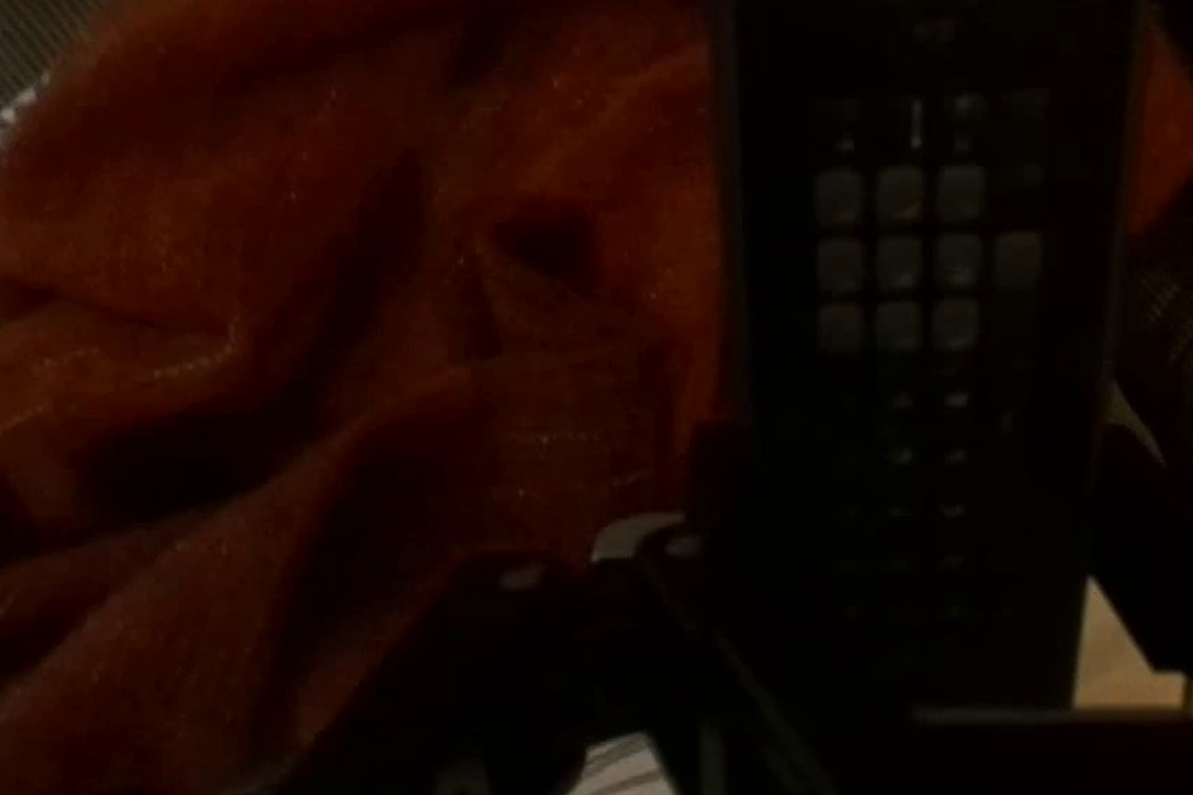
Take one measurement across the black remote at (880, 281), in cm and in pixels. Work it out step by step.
Real size: about 4.6 cm
Endpoints: (736, 281), (1113, 281)
Size in pixels = 1113 - 736 = 377 px
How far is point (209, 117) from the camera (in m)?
0.31
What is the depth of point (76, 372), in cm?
31.3
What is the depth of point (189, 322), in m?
0.31
